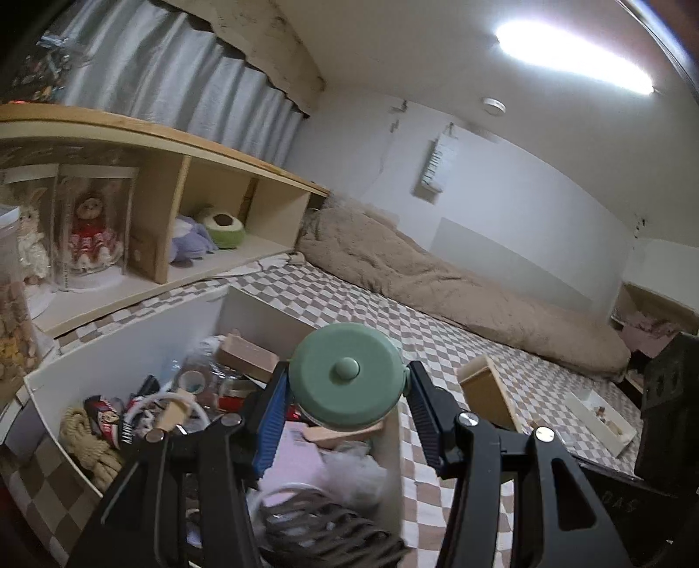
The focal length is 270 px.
Locate a round mint-green tape measure and estimate the distance from the camera (metres). [346, 376], 0.108 m
How far off is the surface at [286, 162] from the beige duvet located at [437, 279]? 1.003 m
